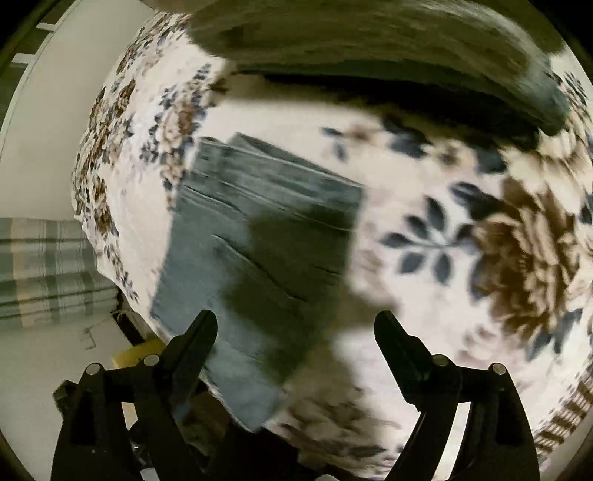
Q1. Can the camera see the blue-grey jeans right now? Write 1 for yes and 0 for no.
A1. 1

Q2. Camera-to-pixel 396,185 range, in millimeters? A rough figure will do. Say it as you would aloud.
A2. One hundred ninety millimetres.

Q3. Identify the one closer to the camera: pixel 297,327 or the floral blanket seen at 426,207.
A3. The floral blanket seen at 426,207.

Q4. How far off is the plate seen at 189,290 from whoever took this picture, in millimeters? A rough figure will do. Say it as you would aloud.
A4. Plate not found.

